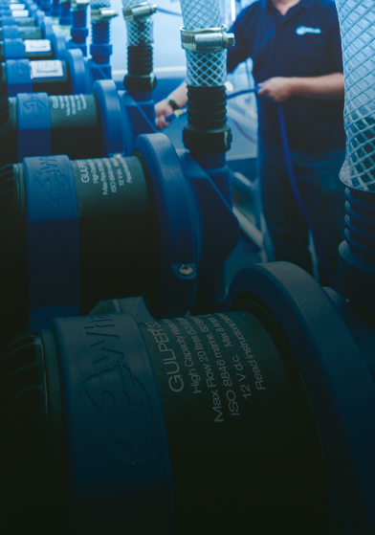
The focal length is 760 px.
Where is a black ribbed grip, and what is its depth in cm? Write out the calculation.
Position in the image: (207, 121)
Edge pixels: (206, 87), (208, 153)
Span in the image = sqrt((208 - 206)**2 + (153 - 87)**2) = 66 px
Actual span ~ 6.8 cm
Depth = focal length * actual span / span in the image = 760 * 6.8 / 66 = 78.3 cm
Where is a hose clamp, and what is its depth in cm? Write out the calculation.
Position in the image: (207, 39)
Edge pixels: (181, 39), (233, 38)
Span in the image = sqrt((233 - 181)**2 + (39 - 38)**2) = 52 px
Actual span ~ 5.2 cm
Depth = focal length * actual span / span in the image = 760 * 5.2 / 52 = 76.0 cm
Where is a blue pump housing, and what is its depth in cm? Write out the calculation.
Position in the image: (176, 230)
Edge pixels: (29, 251), (231, 212)
Span in the image = sqrt((231 - 29)**2 + (251 - 212)**2) = 206 px
Actual span ~ 19.9 cm
Depth = focal length * actual span / span in the image = 760 * 19.9 / 206 = 73.4 cm
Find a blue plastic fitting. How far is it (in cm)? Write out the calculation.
Position in the image: (79, 31)
Edge pixels: (79, 10), (83, 55)
Span in the image = sqrt((83 - 79)**2 + (55 - 10)**2) = 45 px
Actual span ~ 9.6 cm
Depth = focal length * actual span / span in the image = 760 * 9.6 / 45 = 162.1 cm
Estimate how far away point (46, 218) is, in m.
0.689
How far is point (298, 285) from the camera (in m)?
0.528
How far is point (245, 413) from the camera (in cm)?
51.2
